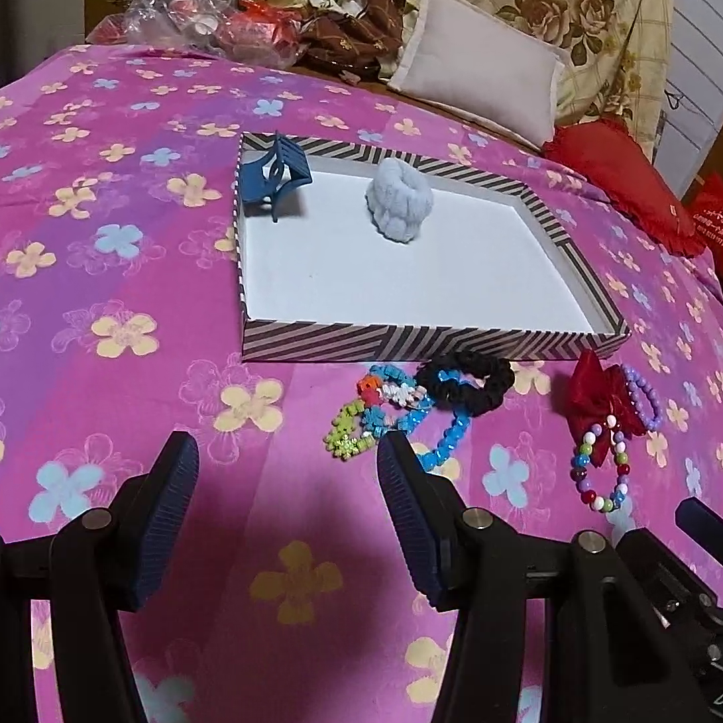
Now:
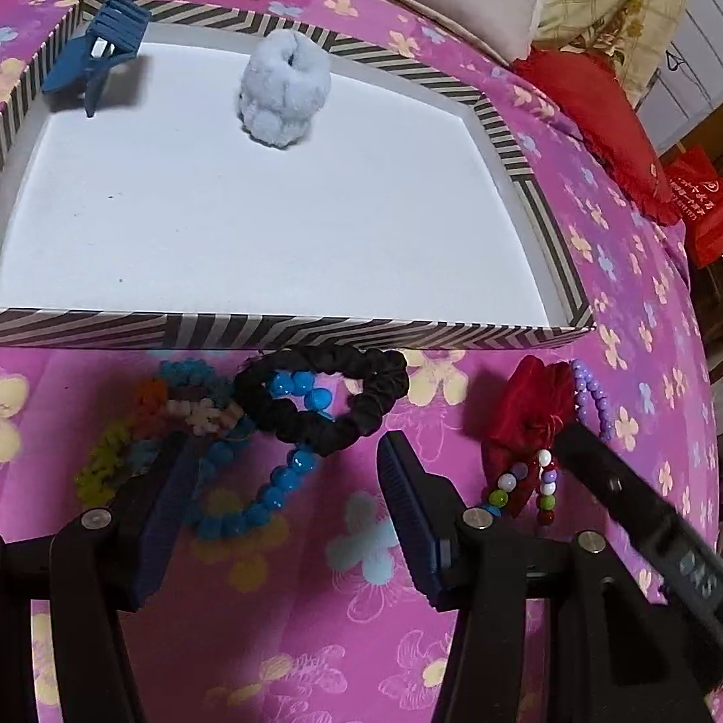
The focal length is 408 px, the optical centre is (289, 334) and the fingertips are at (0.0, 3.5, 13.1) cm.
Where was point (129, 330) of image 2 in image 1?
[361, 339]
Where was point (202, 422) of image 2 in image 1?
[405, 396]
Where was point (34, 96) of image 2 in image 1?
[240, 204]
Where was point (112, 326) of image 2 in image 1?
[354, 336]
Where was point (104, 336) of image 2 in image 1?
[341, 347]
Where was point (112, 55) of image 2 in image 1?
[295, 180]
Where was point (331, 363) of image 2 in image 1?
[470, 361]
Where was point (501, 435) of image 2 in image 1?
[579, 401]
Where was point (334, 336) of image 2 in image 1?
[469, 344]
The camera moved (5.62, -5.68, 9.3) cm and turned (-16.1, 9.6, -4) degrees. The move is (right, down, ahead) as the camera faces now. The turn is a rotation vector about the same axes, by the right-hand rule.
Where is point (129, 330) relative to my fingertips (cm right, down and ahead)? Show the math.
Same point in image 1: (361, 339)
Lens distortion: small
Corrected for the turn = (361, 339) rotated by (16.1, -9.6, 4) degrees = (296, 225)
Disparity in x = 296 - 129 = 167 px
Pixels from centre = 296 - 289 = 7 px
Depth = (focal length * move right - pixels from centre * move ahead) / disparity = (408 * 5.62 - 7 * 9.3) / 167 = (2292.96 - 65.1) / 167 = 2227.86 / 167 = 13.3 cm
Right of the camera ~ -5.5 cm
Down from the camera ~ -0.2 cm
From the fingertips = (right, down, depth) - fingertips = (-5.5, -0.2, 13.3) - (0.0, 3.5, 13.1) = (-5.5, -3.7, 0.2) cm
Would the fingertips close on that exact spot? no
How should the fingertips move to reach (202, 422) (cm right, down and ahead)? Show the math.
Same point in image 1: (405, 396)
Lens distortion: small
Corrected for the turn = (405, 396) rotated by (16.1, -9.6, 4) degrees = (333, 286)
Disparity in y = 286 - 422 = -136 px
Pixels from centre = 286 - 334 = -48 px
Depth = (focal length * move down - pixels from centre * move ahead) / disparity = (408 * (-5.68) - (-48) * 9.3) / (-136) = (-2317.44 - (-446.4)) / (-136) = -1871.04 / (-136) = 13.8 cm
Right of the camera = (x - centre x) * depth / focal length = (202 - 289) * 13.8 / 408 = -2.9 cm
Down from the camera = (y - centre y) * depth / focal length = (422 - 334) * 13.8 / 408 = 3.0 cm
From the fingertips = (right, down, depth) - fingertips = (-2.9, 3.0, 13.8) - (0.0, 3.5, 13.1) = (-2.9, -0.5, 0.7) cm
Would the fingertips close on that exact spot? maybe
